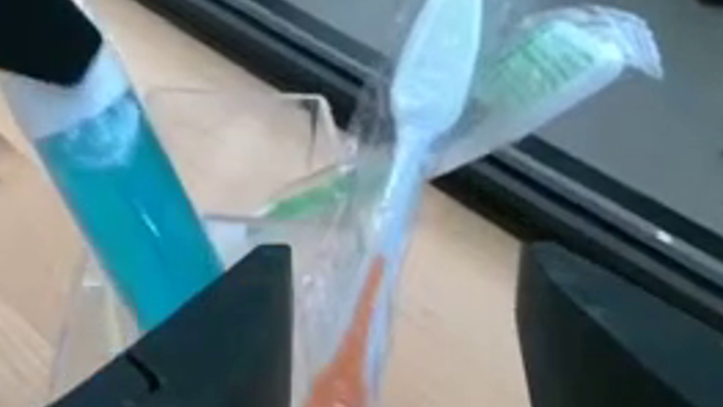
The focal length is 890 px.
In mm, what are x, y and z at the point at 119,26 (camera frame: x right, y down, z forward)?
(-123, -90, 438)

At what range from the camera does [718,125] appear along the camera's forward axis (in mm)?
1966

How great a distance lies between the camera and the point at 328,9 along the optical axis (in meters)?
2.144

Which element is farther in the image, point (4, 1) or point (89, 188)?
point (89, 188)

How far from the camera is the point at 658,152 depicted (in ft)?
6.109

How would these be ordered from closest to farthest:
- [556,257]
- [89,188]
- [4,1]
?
[556,257], [4,1], [89,188]

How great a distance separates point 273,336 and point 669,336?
3.6 centimetres

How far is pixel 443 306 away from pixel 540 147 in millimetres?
1551

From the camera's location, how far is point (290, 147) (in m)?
0.380

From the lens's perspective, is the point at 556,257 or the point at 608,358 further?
the point at 556,257

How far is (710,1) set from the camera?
240.1 centimetres

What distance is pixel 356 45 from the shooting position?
2.037 metres

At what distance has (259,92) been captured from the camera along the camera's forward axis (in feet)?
1.338

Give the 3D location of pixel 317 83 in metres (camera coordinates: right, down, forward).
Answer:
(-0.020, -0.054, 0.397)

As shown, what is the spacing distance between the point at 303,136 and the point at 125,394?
1.056ft

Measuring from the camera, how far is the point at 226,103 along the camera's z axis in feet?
1.310

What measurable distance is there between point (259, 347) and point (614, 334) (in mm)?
31
